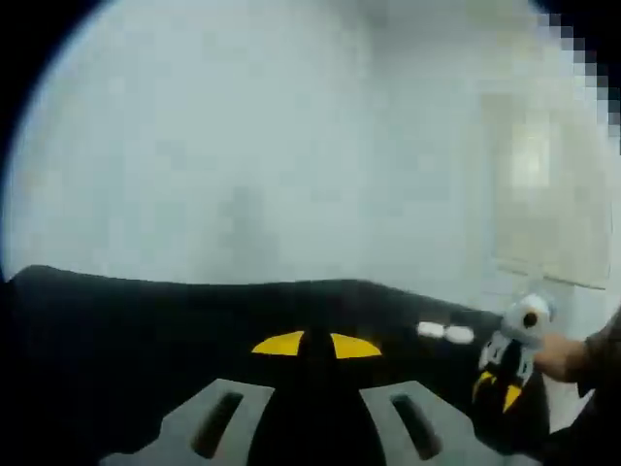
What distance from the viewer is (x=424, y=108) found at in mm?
689

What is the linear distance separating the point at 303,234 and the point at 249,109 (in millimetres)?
414

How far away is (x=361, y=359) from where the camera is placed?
0.257 feet

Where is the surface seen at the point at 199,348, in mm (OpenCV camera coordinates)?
(-147, 134, 198)

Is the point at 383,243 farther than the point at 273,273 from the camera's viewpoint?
Yes

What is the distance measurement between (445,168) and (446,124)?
205mm

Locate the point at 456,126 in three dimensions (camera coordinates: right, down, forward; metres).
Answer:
(0.555, -0.452, 0.594)

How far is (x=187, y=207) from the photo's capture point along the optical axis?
404 millimetres

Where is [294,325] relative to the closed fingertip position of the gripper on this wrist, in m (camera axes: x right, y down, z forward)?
(-0.038, 0.098, 0.206)

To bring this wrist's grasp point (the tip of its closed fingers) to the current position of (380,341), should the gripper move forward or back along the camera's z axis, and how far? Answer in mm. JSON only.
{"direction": "forward", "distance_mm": 184}

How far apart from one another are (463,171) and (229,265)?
835 mm

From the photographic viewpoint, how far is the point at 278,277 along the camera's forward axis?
61.7cm

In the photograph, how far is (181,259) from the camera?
0.412 m

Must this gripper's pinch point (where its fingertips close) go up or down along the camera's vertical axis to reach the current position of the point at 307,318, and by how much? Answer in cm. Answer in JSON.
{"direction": "down", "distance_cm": 10.1}

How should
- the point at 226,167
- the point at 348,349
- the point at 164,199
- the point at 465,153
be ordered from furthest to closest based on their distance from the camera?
the point at 465,153
the point at 226,167
the point at 164,199
the point at 348,349

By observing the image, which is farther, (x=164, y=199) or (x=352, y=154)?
(x=352, y=154)

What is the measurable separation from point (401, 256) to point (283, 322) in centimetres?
57.6

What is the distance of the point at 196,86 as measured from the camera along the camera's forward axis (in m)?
0.336

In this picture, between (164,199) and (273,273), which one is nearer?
(164,199)

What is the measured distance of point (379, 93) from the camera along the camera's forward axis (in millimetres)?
800

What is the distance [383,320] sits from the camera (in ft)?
1.337

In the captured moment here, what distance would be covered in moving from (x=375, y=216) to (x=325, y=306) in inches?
20.55

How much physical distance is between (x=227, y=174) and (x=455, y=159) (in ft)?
2.533

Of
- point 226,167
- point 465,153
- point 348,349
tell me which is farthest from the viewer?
point 465,153

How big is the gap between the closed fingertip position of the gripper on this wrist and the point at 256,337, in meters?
0.190

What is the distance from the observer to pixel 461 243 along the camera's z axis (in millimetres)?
592

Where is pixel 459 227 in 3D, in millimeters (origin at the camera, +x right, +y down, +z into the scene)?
(496, -41, 599)
